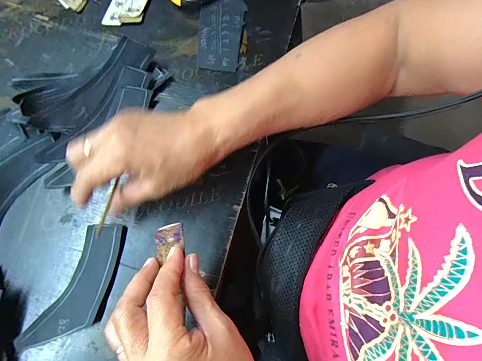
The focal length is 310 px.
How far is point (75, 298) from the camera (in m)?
0.300
